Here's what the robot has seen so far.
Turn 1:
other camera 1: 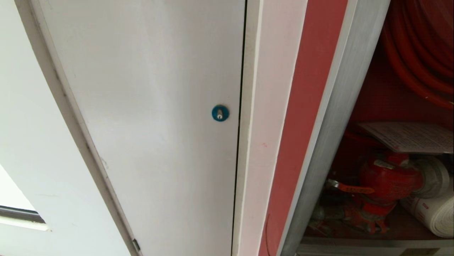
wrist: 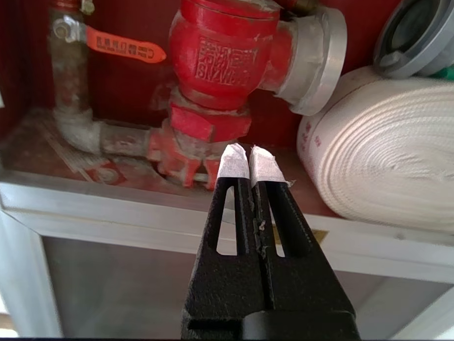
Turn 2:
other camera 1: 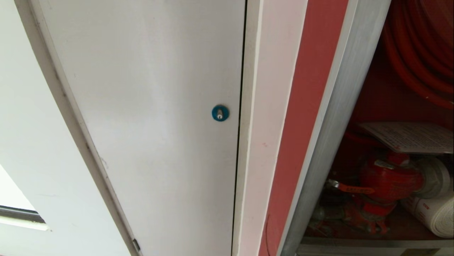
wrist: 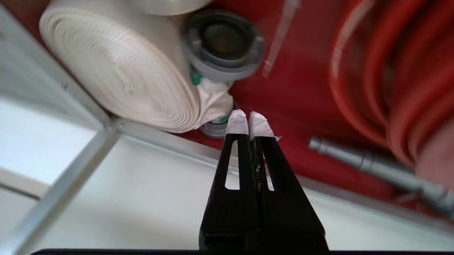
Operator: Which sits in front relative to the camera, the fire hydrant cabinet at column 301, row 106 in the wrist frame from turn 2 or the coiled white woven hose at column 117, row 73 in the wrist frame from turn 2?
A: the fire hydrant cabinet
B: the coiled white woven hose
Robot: B
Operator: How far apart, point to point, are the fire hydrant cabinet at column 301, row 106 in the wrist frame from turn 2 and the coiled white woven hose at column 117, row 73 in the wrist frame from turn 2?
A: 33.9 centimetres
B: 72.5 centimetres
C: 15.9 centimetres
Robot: A
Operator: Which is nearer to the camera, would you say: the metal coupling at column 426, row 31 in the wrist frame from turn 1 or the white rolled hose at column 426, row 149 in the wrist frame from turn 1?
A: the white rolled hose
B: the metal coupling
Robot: B
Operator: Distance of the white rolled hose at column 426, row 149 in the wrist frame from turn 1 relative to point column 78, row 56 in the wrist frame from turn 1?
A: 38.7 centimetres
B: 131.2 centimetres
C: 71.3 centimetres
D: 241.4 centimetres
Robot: A
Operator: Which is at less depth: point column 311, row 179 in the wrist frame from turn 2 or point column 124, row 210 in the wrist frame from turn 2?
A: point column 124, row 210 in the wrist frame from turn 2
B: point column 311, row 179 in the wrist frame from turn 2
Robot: A
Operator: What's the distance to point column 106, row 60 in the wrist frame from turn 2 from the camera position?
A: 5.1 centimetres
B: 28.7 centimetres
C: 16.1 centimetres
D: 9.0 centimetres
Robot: B
